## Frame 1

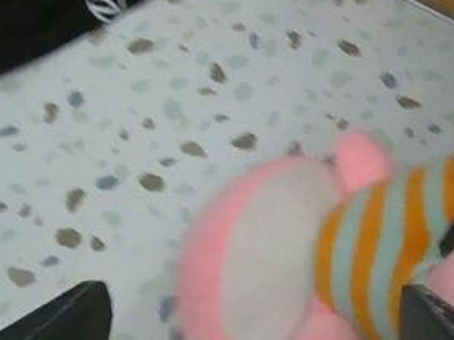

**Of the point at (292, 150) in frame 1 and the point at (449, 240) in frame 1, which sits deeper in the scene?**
the point at (292, 150) in frame 1

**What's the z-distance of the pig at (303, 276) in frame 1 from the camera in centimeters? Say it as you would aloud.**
twenty-five centimetres

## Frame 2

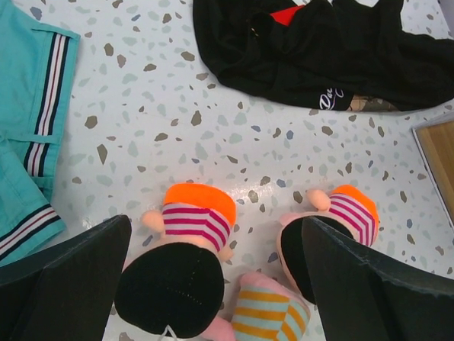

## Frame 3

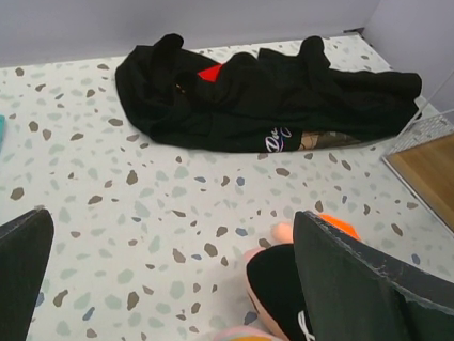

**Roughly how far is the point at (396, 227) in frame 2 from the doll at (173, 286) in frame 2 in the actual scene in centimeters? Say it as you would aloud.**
thirty-eight centimetres

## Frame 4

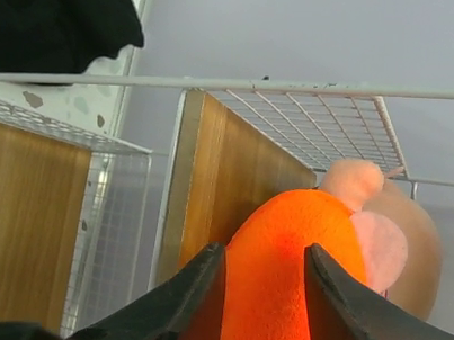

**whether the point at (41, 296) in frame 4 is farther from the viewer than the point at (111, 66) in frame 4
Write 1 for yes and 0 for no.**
0

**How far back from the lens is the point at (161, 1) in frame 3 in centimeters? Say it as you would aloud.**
sixty-seven centimetres

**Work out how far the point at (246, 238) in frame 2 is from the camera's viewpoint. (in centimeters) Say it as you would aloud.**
forty-one centimetres

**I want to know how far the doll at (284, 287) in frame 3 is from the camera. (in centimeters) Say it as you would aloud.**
forty centimetres

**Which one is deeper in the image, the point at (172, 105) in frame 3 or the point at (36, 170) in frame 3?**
the point at (172, 105) in frame 3

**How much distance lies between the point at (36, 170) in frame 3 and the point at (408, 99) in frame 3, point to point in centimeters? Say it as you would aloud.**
sixty-five centimetres

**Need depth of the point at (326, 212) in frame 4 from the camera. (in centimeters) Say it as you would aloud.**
seventeen centimetres

